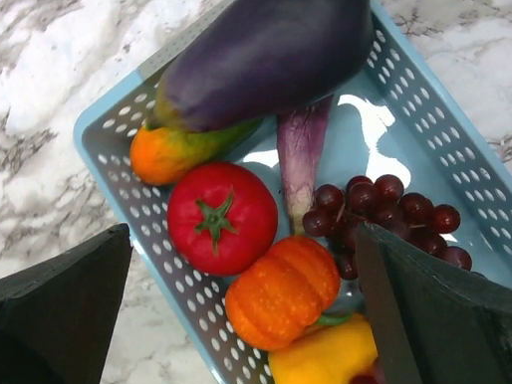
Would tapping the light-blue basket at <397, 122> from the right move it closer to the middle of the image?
Yes.
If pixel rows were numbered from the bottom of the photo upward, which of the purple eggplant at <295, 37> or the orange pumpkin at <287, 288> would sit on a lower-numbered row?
The orange pumpkin.
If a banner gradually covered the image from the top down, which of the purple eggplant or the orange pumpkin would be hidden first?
The purple eggplant.
